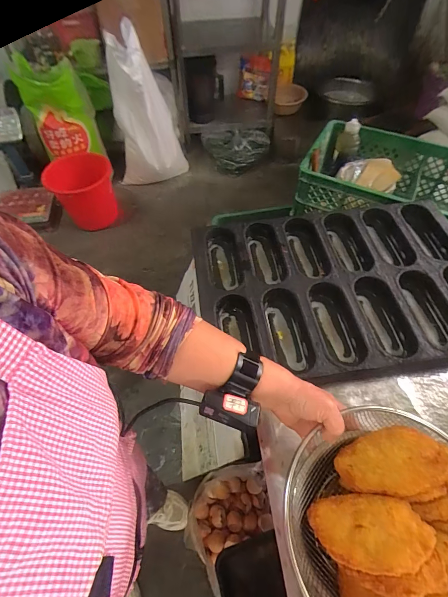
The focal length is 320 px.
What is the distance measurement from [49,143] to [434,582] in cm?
192.8

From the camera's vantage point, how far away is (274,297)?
0.670 meters

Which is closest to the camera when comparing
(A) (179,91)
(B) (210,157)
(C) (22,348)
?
(C) (22,348)

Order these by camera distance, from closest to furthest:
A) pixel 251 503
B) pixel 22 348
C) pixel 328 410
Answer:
pixel 22 348
pixel 328 410
pixel 251 503

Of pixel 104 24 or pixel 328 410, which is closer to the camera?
pixel 328 410

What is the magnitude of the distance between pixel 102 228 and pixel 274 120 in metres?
1.298

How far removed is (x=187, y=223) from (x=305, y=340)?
150.2 cm

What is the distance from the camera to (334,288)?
26.19 inches

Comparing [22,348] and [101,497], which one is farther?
[101,497]

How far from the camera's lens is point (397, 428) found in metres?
0.424

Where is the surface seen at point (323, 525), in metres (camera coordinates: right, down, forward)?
(0.119, 0.271, 0.383)

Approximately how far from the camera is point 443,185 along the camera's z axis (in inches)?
42.27

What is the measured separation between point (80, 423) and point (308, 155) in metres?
0.957

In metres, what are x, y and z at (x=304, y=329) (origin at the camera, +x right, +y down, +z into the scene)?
(0.165, 0.063, 0.661)

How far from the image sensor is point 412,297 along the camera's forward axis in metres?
0.681

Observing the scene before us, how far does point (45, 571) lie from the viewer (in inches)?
8.11

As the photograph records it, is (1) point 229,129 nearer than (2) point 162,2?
No

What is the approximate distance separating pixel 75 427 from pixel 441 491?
1.283ft

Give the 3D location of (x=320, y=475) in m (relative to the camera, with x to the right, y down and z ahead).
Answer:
(0.134, 0.246, 0.445)

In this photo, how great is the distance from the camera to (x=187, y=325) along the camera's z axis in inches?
14.91

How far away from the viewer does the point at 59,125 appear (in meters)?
1.523

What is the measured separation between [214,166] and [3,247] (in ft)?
6.472

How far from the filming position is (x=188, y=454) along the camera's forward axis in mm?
1143
